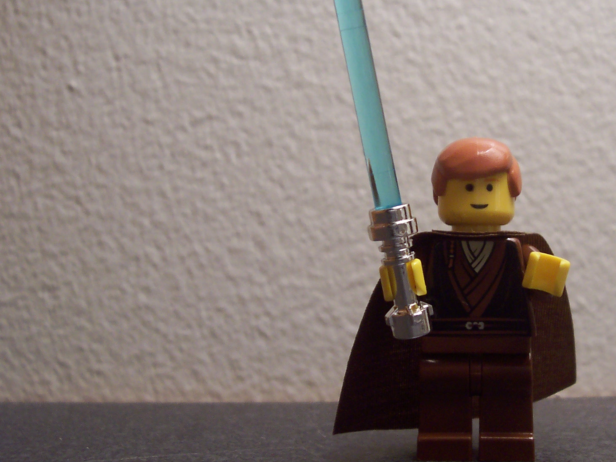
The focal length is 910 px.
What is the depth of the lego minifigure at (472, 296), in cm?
12.3
